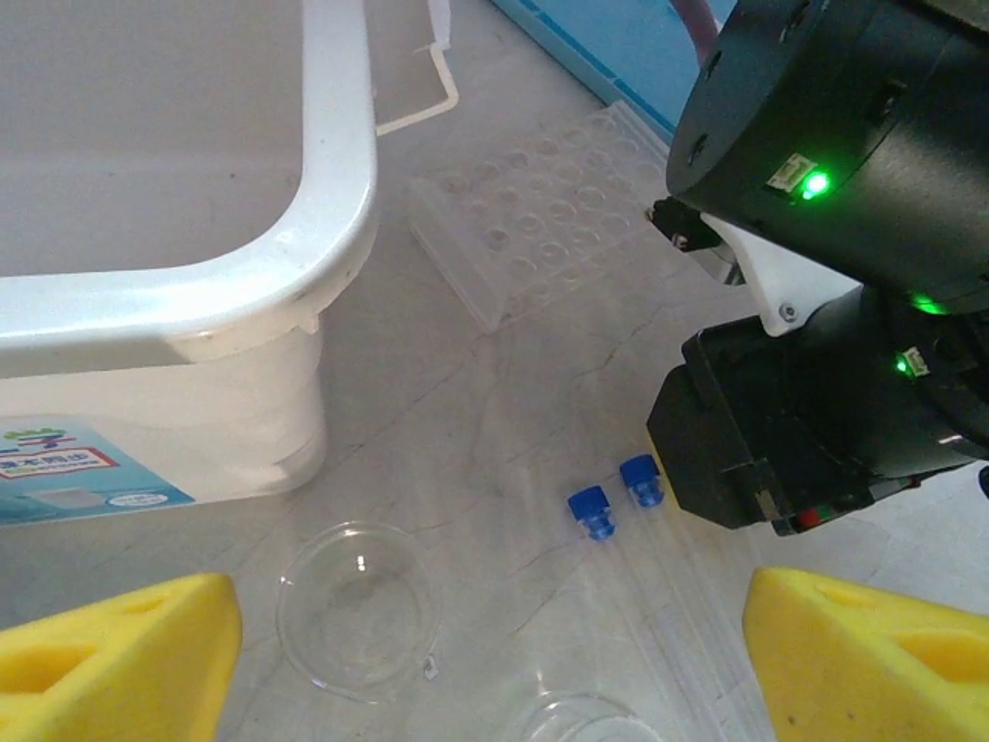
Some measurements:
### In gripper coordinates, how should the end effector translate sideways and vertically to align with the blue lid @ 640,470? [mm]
The alignment correction needed for the blue lid @ 640,470 in the gripper's frame is 66 mm right and 80 mm down.

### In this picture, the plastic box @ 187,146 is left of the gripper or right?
Easy: left.

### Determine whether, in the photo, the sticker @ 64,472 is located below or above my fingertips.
In the photo, the sticker @ 64,472 is above the fingertips.

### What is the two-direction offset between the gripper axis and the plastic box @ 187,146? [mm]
Move the gripper 153 mm left and 42 mm up.

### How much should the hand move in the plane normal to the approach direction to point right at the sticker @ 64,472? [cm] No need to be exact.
To line the gripper up with the sticker @ 64,472 in its own frame, it should move 12 cm left and 3 cm down.

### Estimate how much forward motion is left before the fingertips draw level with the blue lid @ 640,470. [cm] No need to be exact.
15 cm along the approach axis.

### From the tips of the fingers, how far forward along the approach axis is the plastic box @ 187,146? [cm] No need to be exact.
Around 26 cm forward.

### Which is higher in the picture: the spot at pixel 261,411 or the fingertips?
In the picture, the spot at pixel 261,411 appears higher than the fingertips.

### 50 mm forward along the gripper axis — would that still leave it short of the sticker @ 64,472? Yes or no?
Yes.

